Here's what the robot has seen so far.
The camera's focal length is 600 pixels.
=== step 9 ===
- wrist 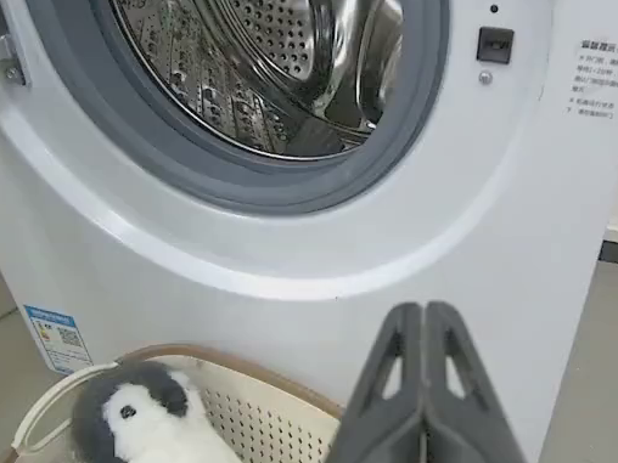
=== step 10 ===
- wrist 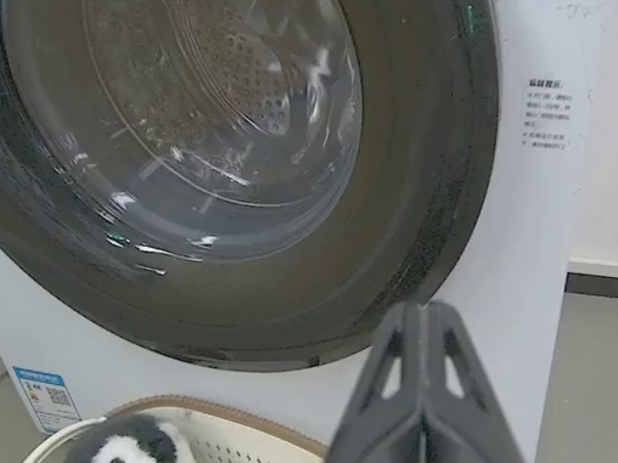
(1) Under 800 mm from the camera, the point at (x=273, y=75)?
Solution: Yes.
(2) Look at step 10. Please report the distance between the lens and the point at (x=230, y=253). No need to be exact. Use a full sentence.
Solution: Along the camera's viewing axis, the point at (x=230, y=253) is 556 mm out.
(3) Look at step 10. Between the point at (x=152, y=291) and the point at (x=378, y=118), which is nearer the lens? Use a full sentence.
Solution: Out of the point at (x=378, y=118) and the point at (x=152, y=291), closest to the camera is the point at (x=378, y=118).
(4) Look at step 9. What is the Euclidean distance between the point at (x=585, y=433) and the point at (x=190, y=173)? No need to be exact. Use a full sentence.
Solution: The distance of the point at (x=585, y=433) from the point at (x=190, y=173) is about 552 mm.
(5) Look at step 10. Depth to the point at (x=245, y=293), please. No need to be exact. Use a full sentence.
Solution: Seen from the camera, the point at (x=245, y=293) lies at a depth of 525 mm.
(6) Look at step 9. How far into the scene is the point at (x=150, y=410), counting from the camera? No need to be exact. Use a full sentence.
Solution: The range from the camera to the point at (x=150, y=410) is 557 mm.
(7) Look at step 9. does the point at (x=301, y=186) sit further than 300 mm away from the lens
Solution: Yes.
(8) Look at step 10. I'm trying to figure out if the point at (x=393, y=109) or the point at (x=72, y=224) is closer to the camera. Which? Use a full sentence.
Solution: In the depth comparison of the point at (x=393, y=109) and the point at (x=72, y=224), the closer one is the point at (x=393, y=109).
